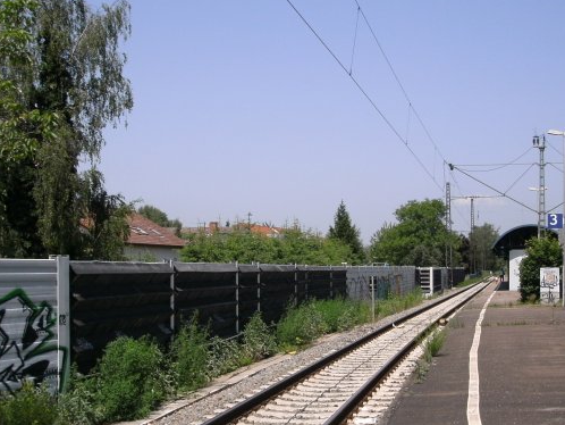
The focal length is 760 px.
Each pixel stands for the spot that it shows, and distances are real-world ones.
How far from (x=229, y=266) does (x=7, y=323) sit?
316 inches

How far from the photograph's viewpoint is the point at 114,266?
1138 cm

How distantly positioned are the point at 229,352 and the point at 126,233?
20026mm

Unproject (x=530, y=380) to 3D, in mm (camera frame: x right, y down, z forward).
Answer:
(4062, 2740, 12066)

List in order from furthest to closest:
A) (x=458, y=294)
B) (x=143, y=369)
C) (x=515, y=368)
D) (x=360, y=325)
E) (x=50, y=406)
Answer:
(x=458, y=294)
(x=360, y=325)
(x=515, y=368)
(x=143, y=369)
(x=50, y=406)

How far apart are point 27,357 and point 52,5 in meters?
28.2

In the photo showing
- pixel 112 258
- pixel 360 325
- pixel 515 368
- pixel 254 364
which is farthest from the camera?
pixel 112 258

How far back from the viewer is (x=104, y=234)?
3388 cm

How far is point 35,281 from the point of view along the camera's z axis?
9551 millimetres

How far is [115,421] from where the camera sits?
9944 millimetres

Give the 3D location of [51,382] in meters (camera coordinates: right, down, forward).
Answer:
(-2.93, 2.16, 9.66)

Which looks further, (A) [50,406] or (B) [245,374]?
(B) [245,374]

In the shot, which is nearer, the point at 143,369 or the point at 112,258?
the point at 143,369

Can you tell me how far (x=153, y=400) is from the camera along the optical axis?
35.7 ft

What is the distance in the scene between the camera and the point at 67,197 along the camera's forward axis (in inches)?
1240

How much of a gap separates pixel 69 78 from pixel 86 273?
25578 mm

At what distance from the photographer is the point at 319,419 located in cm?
981

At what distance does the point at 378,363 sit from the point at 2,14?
967 cm

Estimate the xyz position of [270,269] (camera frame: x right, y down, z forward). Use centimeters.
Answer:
(-31, 151, 1987)

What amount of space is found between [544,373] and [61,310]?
26.6 ft

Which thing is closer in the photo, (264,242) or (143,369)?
(143,369)

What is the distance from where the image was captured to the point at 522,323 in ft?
81.2

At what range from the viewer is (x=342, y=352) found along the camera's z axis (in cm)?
1719
